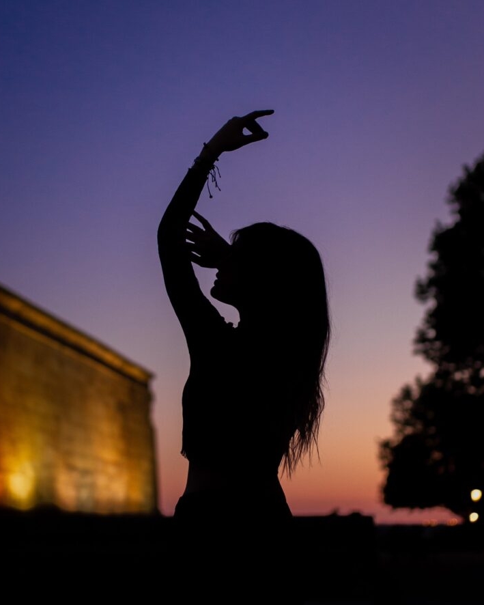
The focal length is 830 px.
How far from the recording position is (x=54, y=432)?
974 inches

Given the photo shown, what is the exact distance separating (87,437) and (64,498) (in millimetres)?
3499

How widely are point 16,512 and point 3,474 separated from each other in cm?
132

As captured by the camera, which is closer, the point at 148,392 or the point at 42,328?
the point at 42,328

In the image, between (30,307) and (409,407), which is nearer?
(30,307)

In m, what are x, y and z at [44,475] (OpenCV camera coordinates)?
(-5.55, 4.87, 23.27)

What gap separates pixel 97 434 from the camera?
28.6m

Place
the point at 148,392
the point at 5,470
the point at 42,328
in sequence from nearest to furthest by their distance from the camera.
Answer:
the point at 5,470 < the point at 42,328 < the point at 148,392

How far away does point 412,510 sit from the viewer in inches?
1474

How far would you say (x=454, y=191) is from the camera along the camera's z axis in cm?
2938

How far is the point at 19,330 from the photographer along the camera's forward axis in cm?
2339

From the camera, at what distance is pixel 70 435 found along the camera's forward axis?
1019 inches

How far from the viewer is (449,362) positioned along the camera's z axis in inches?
1179

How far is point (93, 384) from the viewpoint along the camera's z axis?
1141 inches

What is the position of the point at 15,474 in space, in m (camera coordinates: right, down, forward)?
(-5.88, 4.45, 21.45)

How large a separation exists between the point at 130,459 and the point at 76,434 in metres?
5.67

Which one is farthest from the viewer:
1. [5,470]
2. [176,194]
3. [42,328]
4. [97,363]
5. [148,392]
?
[148,392]

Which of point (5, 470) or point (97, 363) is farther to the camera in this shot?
point (97, 363)

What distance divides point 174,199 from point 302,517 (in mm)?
9172

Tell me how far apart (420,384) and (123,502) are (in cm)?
1217

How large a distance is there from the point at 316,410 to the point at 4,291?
21470 millimetres

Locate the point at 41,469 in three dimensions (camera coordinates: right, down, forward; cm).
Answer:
(-561, 467, 2312)

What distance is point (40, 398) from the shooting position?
24306mm
